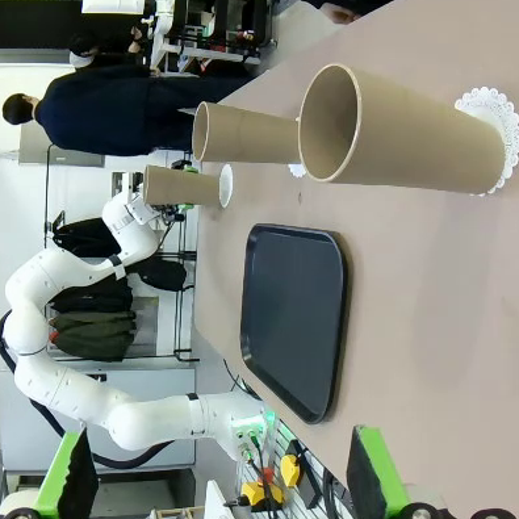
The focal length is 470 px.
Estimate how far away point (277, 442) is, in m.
1.09
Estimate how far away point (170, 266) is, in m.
4.28
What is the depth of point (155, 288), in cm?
471.6
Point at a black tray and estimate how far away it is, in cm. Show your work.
Pixel: (294, 266)
Opposite edges: (288, 405), (298, 229)
Span in pixels = sqrt((298 - 288)**2 + (405 - 229)**2) = 176 px
Actual span ~ 26.7 cm
Depth = focal length * actual span / span in pixels = 470 * 26.7 / 176 = 71.3 cm
